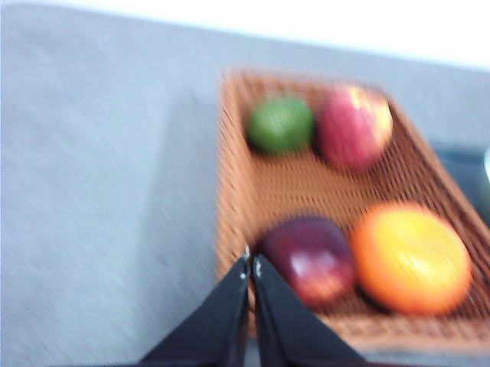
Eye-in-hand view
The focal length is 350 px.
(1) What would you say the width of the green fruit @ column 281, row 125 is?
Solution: 7.3 centimetres
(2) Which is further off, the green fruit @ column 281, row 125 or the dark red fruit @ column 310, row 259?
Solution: The green fruit
